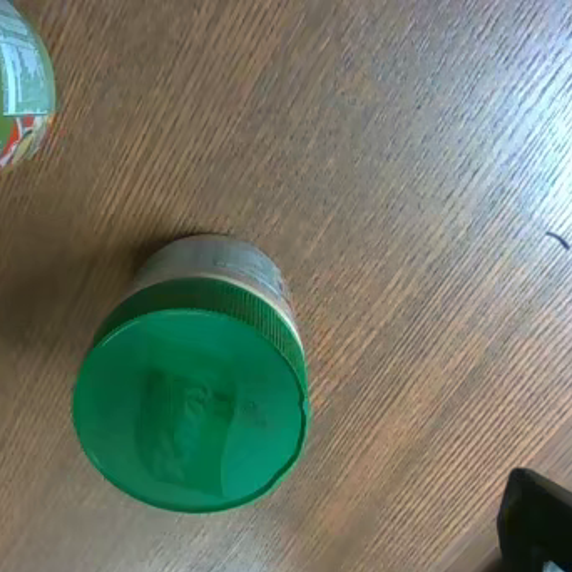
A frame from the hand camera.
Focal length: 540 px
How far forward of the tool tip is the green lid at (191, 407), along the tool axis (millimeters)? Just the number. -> 50
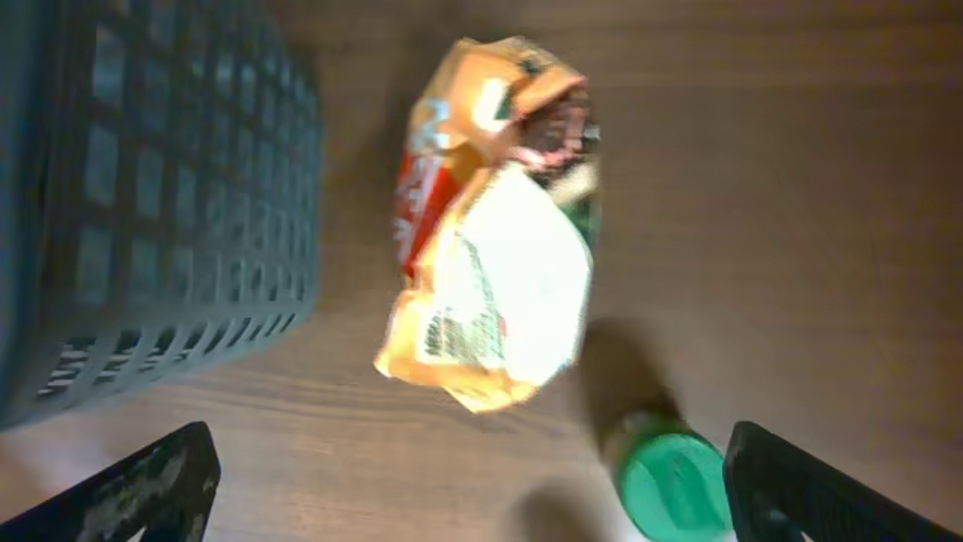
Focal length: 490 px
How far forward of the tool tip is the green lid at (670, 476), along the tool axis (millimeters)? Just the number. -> 134
